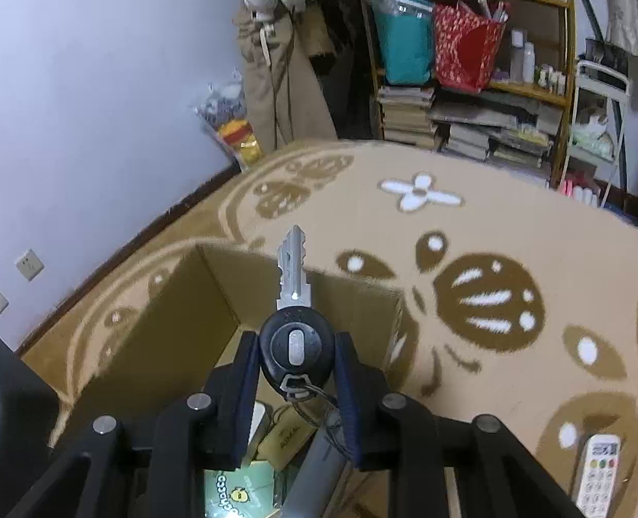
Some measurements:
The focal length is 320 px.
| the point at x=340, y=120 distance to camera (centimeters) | 117 |
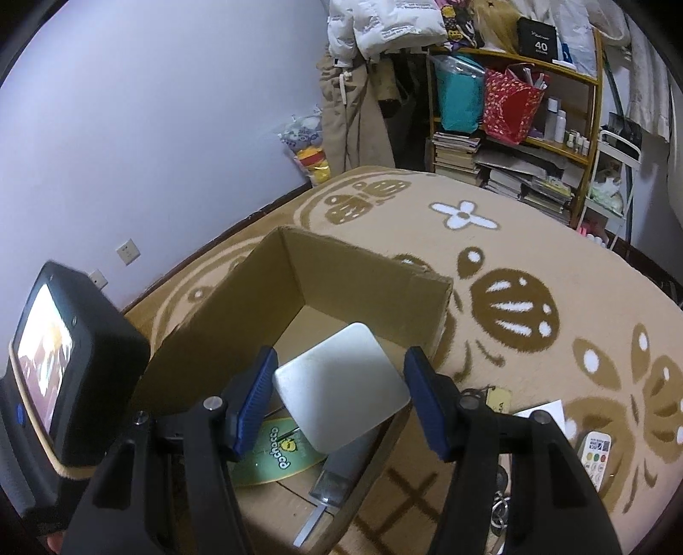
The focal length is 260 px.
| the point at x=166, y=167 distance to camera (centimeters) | 83 |
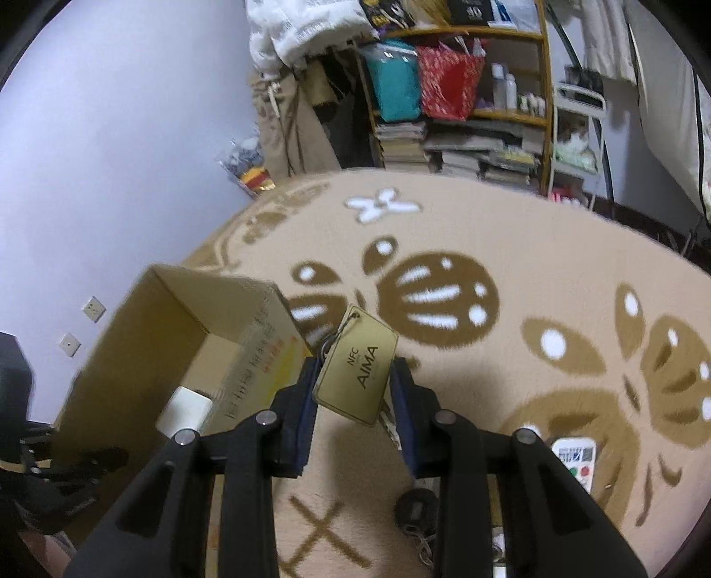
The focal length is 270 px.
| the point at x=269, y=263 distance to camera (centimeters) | 34 |
